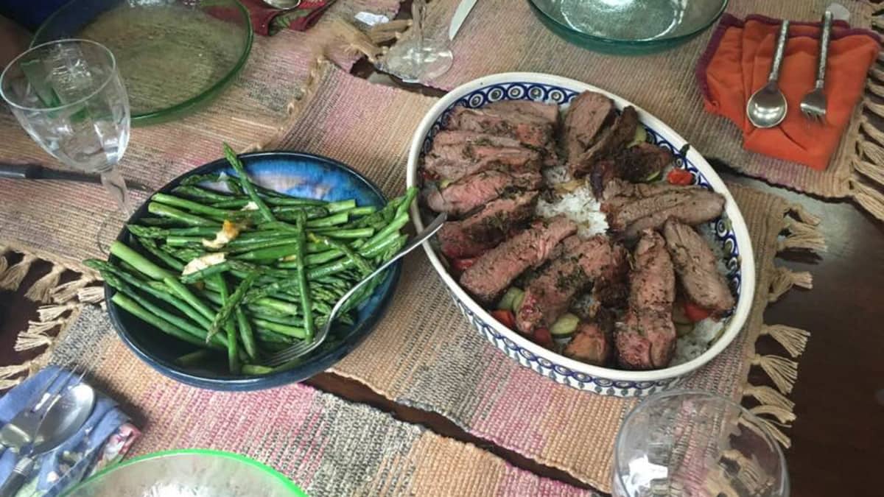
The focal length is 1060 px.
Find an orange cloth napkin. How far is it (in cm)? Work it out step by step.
Position in the image: (797, 78)
Edges: (697, 67), (861, 96)
Apparent span = √((861 - 697)² + (96 - 67)²) = 167 px
Actual span ≈ 19.5 cm
Depth = focal length · actual span / apparent span = 1060 · 19.5 / 167 = 123.8 cm
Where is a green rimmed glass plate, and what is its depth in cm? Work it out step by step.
Position in the image: (188, 476)
Edges: (62, 494), (296, 485)
Apparent span = √((296 - 62)² + (494 - 485)²) = 234 px
Actual span ≈ 18.3 cm
Depth = focal length · actual span / apparent span = 1060 · 18.3 / 234 = 82.9 cm
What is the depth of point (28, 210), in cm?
115.3
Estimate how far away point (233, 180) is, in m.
1.068
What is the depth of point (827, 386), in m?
0.994
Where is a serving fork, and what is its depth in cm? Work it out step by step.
Position in the image: (345, 297)
Edges: (270, 366), (443, 214)
Apparent span = √((443 - 270)² + (366 - 214)²) = 230 px
Actual span ≈ 20.7 cm
Depth = focal length · actual span / apparent span = 1060 · 20.7 / 230 = 95.4 cm
